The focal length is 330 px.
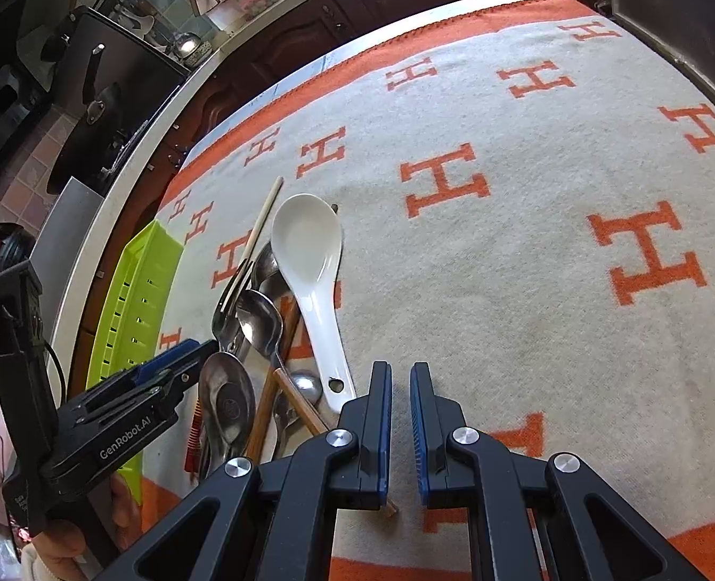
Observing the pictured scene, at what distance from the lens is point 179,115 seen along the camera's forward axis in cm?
58.5

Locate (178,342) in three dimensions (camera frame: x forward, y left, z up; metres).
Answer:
(0.255, 0.160, -0.044)

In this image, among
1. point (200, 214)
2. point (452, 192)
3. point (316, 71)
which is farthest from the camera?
point (316, 71)

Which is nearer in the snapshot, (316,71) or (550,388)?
(550,388)

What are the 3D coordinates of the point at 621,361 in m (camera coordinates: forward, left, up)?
(0.088, -0.095, -0.026)

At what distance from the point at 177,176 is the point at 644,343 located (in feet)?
2.09

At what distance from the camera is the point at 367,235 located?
18.1 cm

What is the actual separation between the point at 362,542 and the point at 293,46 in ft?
3.31

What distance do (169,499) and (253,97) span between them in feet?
3.29

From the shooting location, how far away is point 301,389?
156 millimetres

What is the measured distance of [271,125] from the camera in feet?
1.11

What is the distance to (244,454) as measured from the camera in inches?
6.29

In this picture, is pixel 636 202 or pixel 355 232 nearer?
pixel 636 202

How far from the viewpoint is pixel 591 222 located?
0.12 m

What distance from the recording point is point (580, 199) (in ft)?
0.40

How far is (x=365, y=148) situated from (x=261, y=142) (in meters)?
0.17

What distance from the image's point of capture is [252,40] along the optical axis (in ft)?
2.25

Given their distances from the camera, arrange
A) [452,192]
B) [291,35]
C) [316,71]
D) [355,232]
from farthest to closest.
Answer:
[291,35]
[316,71]
[355,232]
[452,192]

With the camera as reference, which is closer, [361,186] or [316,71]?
[361,186]

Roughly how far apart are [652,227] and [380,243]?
13.8 cm

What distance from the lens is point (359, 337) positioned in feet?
0.51

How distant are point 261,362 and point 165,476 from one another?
15.1 centimetres

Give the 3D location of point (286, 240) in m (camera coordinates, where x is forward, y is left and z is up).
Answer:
(0.178, 0.040, 0.027)
